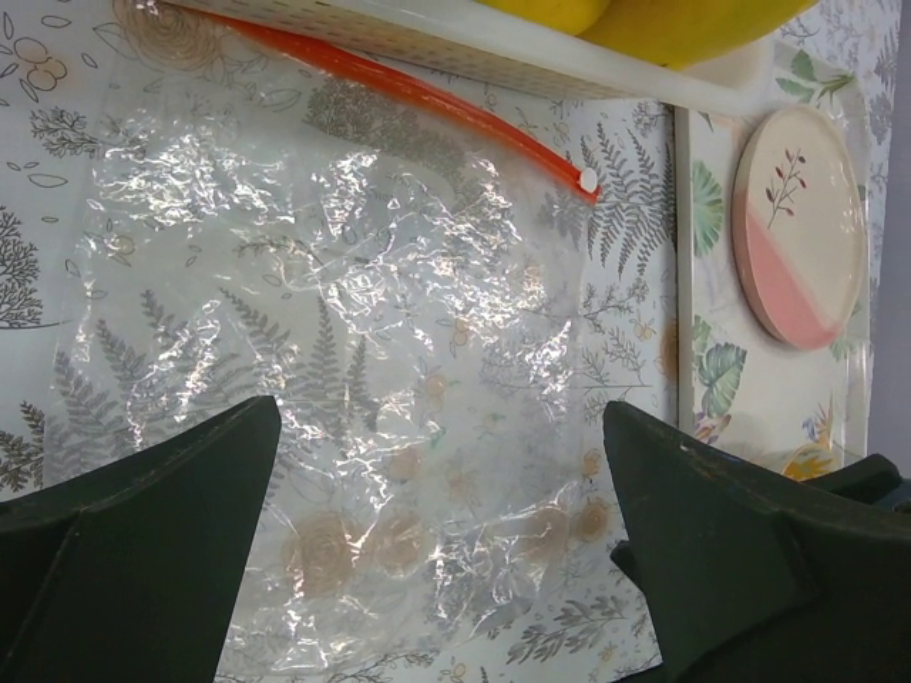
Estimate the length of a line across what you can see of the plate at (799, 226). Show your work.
Actual span ≈ 20.5 cm
Opposite edges: (778, 113), (819, 347)
Span in the image = √((819 - 778)² + (347 - 113)²) = 238 px
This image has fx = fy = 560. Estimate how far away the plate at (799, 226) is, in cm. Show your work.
Depth = focal length · actual span / span in the image = 560 · 20.5 / 238 = 48.2 cm
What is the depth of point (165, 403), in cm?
22.4
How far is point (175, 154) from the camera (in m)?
0.22
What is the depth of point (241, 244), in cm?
23.9
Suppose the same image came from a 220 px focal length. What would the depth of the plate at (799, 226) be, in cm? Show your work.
Depth = focal length · actual span / span in the image = 220 · 20.5 / 238 = 18.9 cm
